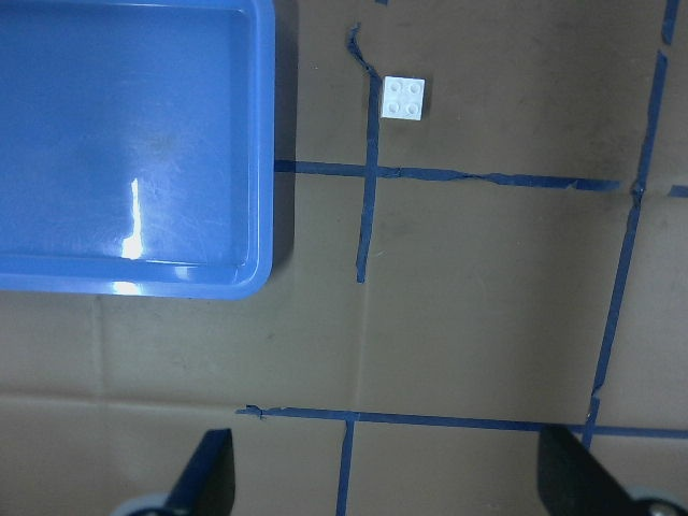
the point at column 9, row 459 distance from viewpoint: 510 mm.
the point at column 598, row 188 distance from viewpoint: 439 mm.
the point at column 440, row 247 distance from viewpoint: 452 mm.
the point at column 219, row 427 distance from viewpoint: 499 mm.
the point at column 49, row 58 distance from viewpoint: 415 mm.
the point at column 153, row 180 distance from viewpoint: 438 mm.
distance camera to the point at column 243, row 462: 508 mm.
